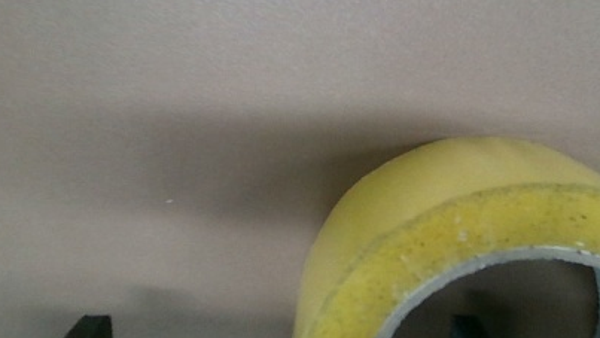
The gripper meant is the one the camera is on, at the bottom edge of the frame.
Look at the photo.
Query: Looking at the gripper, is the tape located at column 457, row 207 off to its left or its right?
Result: Right
